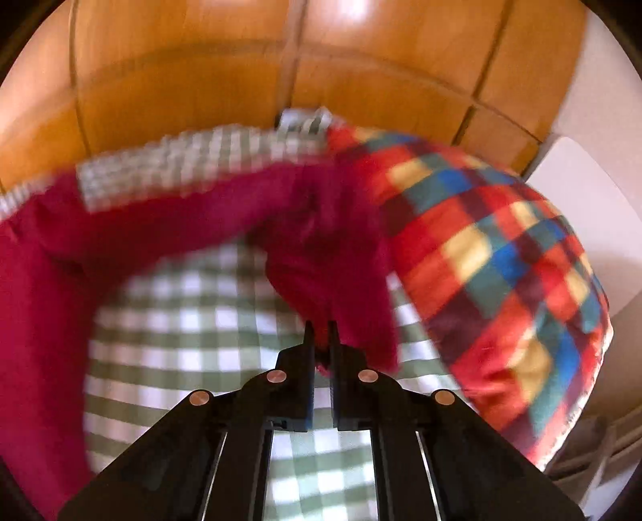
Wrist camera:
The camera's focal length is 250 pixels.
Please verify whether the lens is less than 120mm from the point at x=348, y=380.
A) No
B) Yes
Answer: B
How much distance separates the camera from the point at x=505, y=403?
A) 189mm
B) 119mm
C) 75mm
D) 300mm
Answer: B
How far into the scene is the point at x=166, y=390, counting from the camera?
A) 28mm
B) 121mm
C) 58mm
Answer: B
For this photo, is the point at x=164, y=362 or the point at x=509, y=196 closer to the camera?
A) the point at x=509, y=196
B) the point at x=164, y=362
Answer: B
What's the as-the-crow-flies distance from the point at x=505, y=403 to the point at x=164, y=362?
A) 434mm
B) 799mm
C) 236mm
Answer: C
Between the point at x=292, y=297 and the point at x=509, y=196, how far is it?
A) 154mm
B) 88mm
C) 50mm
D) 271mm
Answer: D
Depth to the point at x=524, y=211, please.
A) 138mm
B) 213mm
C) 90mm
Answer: B
